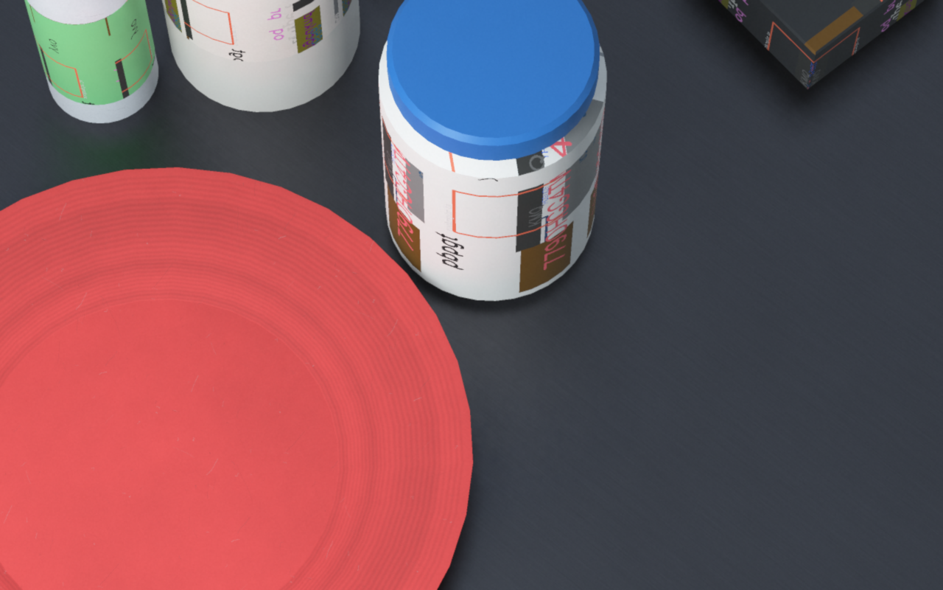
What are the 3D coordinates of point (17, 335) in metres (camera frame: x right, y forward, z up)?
(-0.170, 1.056, -0.015)

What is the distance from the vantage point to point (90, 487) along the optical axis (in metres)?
1.034

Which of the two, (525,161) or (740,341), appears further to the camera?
(740,341)

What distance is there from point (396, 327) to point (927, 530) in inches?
8.25

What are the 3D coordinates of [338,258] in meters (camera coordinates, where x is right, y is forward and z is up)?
(-0.050, 1.061, 0.014)

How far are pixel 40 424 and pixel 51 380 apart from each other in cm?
1.8

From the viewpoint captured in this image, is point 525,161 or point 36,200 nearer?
point 525,161

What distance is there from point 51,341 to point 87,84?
3.92 inches

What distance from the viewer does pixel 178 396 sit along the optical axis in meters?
1.049

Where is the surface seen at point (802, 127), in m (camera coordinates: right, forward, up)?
(0.130, 1.101, 0.065)

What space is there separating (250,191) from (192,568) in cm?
14.8

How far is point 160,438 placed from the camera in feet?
3.419

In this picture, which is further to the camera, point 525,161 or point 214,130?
point 214,130

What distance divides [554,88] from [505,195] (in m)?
0.045

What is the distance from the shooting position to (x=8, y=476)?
1036mm

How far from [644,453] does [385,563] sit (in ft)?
0.352

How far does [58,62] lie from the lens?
1.063 meters

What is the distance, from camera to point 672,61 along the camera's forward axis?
1.113 m

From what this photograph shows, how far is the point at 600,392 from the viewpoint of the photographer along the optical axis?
3.459 feet

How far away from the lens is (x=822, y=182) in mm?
1091

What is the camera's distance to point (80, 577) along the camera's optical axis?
40.14 inches
